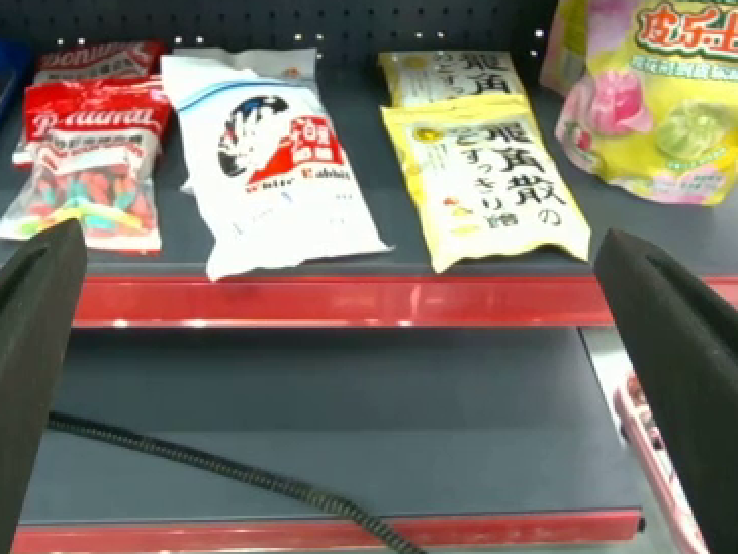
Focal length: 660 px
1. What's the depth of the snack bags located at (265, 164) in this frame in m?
0.487 m
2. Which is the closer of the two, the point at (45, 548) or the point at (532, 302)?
the point at (532, 302)
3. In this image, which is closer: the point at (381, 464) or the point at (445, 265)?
the point at (445, 265)
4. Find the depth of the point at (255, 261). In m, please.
0.443 m
